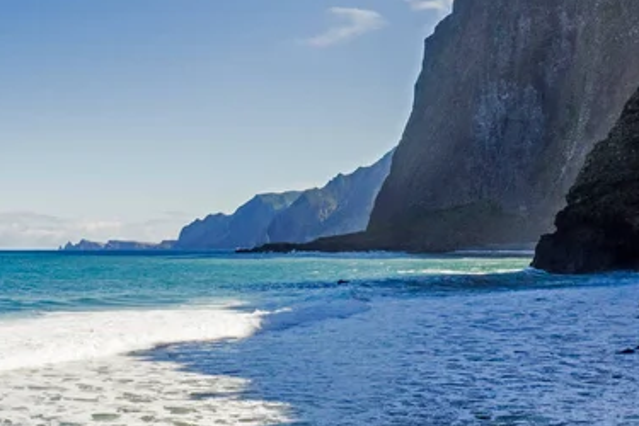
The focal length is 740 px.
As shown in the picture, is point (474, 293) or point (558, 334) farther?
point (474, 293)

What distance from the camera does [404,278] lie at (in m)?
46.8

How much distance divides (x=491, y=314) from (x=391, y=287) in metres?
15.6

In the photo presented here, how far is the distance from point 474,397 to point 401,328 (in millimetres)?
9946

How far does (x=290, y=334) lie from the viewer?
857 inches

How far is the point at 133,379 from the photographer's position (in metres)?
14.4

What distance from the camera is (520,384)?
1289 centimetres

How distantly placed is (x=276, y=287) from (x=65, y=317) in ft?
66.0

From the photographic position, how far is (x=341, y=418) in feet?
34.8

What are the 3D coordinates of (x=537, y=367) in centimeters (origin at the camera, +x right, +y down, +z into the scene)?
(432, 306, 1461)

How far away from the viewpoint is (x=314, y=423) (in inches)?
405

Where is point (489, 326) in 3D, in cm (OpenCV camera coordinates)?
(492, 327, 2128)

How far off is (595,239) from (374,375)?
3374 cm

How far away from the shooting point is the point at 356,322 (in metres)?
24.0

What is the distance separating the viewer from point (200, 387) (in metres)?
13.3

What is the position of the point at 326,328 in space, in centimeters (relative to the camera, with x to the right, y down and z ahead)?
(21, 362, 2309)

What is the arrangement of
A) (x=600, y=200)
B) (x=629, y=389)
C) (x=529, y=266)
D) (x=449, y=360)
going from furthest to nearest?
(x=529, y=266)
(x=600, y=200)
(x=449, y=360)
(x=629, y=389)

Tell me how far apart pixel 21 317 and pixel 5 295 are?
1254 cm

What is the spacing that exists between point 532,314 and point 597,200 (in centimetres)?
2019

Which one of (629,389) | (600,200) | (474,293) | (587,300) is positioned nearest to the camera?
(629,389)

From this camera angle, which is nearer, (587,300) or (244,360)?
(244,360)

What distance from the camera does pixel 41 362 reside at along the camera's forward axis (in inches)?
662

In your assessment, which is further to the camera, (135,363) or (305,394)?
(135,363)
